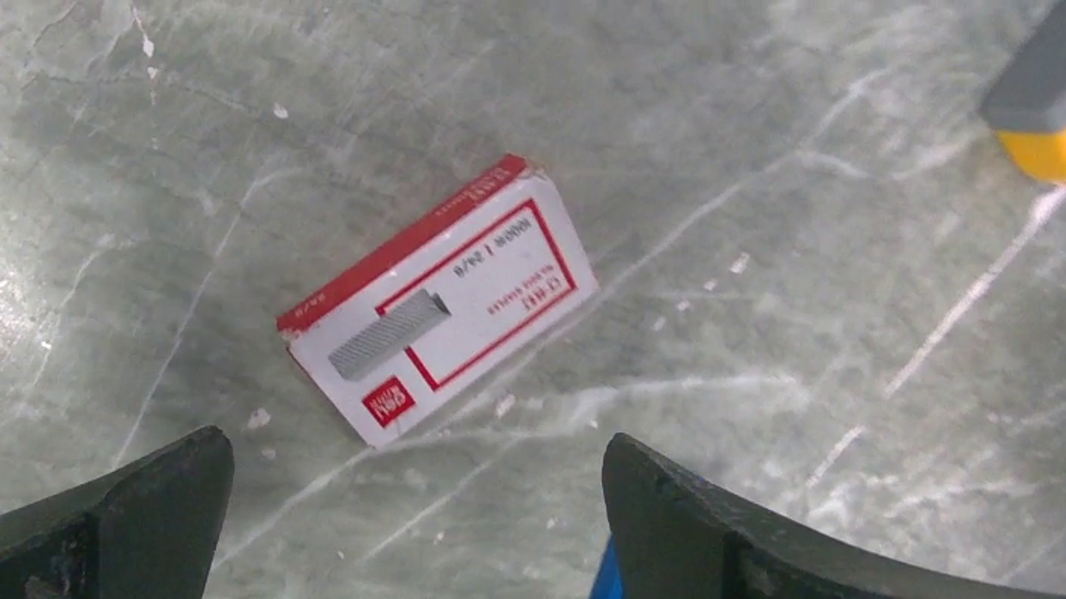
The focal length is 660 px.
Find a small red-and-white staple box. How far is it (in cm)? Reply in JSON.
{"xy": [480, 276], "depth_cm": 14.8}
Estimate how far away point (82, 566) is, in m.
0.088
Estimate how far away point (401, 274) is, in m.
0.143
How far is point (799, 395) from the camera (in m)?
0.226
